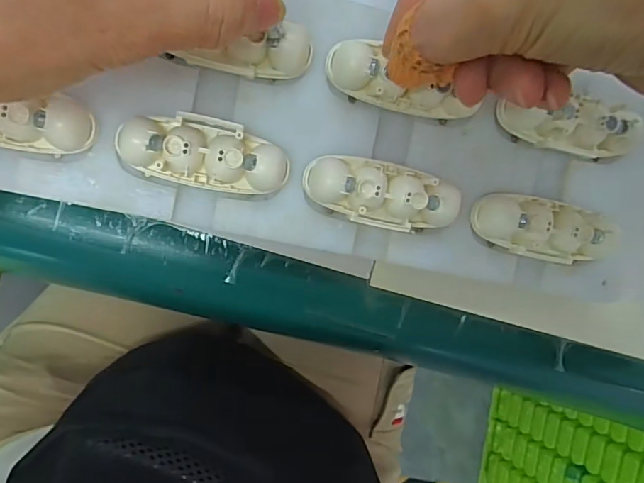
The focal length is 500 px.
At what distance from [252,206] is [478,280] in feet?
0.349

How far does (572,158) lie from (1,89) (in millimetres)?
215

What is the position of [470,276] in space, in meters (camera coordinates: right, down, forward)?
(0.066, 0.016, 0.227)

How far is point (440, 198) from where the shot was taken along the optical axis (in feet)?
0.654

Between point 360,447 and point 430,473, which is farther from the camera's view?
point 430,473

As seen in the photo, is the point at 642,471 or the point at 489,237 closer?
the point at 489,237

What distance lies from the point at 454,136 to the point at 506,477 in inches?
44.06

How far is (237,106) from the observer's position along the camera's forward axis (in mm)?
195

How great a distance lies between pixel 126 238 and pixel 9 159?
2.07 inches

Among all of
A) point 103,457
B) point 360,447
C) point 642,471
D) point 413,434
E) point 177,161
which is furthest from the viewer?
point 413,434

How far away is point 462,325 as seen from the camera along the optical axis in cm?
24.3

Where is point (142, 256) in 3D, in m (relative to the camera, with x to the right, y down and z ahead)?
(-0.077, 0.006, 0.213)

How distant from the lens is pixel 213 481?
0.840 ft

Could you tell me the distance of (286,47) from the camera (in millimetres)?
184

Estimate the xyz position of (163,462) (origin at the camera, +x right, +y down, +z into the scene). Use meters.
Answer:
(-0.083, 0.115, 0.257)

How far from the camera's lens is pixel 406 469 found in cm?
113.2

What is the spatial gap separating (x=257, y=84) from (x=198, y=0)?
6.4 centimetres

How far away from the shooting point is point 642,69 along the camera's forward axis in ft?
0.443

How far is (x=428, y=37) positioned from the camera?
0.153 metres

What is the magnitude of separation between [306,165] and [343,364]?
0.232m

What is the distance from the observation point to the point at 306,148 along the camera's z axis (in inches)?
7.91

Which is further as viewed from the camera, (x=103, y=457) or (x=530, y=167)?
(x=103, y=457)

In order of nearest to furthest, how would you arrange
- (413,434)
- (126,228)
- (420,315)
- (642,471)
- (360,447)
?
(126,228) → (420,315) → (360,447) → (642,471) → (413,434)
